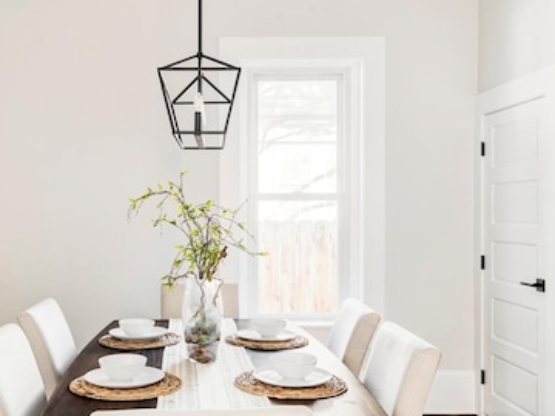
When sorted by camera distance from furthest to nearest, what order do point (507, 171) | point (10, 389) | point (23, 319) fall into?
point (507, 171) > point (23, 319) > point (10, 389)

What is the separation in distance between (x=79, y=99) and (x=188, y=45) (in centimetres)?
78

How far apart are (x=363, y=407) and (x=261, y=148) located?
8.32 ft

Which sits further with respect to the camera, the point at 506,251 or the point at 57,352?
the point at 506,251

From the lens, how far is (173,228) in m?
3.83

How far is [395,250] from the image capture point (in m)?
3.98

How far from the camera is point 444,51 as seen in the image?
4014mm

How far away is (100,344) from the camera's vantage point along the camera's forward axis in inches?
95.9

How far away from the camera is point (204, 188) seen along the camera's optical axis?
3842 millimetres

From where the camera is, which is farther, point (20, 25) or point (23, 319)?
point (20, 25)

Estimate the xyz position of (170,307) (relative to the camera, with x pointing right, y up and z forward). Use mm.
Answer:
(-583, -540, 3217)

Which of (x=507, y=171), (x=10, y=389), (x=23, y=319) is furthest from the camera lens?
(x=507, y=171)

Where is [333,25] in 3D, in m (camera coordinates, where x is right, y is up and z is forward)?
(0.35, 1.17, 3.95)

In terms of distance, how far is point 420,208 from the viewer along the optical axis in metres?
4.00

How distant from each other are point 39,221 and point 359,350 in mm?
2272

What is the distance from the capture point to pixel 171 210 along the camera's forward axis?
3.85 metres

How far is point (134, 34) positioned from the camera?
12.5 ft

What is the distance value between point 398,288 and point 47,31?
2796 millimetres

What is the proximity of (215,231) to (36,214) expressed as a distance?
6.59 ft

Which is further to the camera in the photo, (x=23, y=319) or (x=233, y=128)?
(x=233, y=128)

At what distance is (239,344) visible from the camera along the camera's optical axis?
2478mm

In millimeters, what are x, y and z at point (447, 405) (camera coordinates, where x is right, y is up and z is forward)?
(1063, -1256, 3967)

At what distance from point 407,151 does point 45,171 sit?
2.33 m
